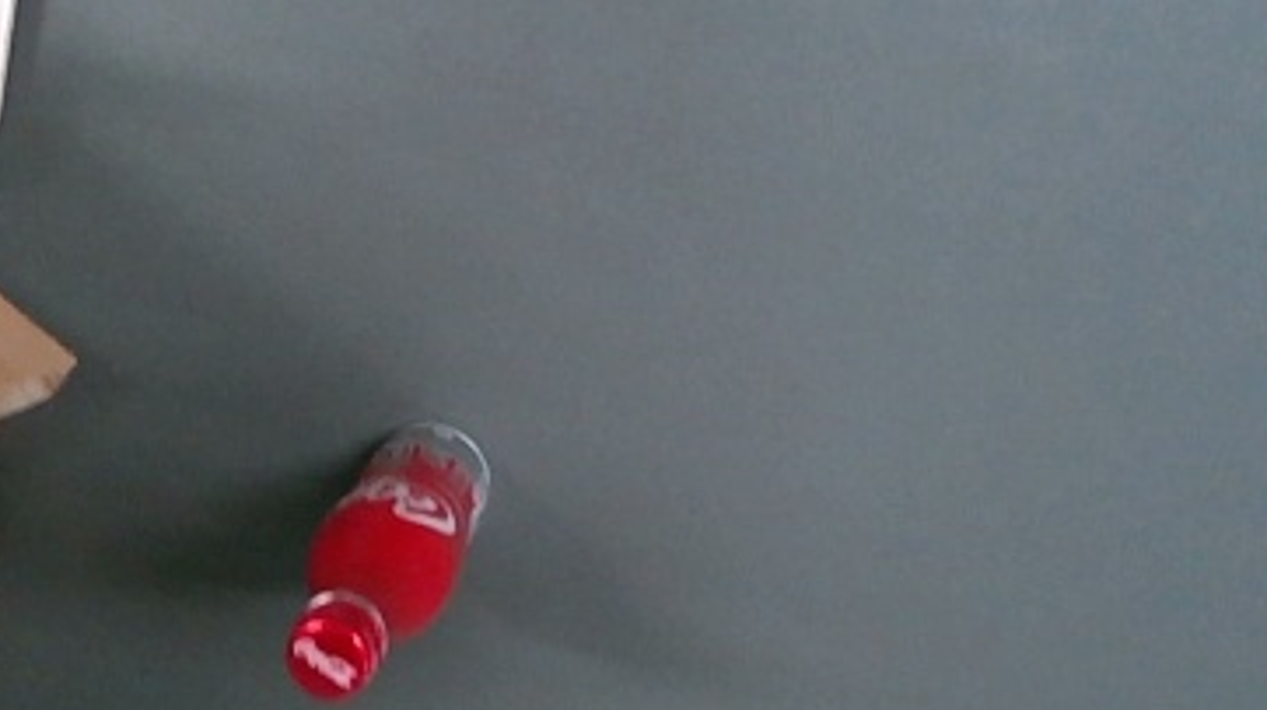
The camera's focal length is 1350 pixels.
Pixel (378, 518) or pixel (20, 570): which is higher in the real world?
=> pixel (378, 518)
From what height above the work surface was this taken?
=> 56.7 cm
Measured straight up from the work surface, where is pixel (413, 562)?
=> 13.1 cm
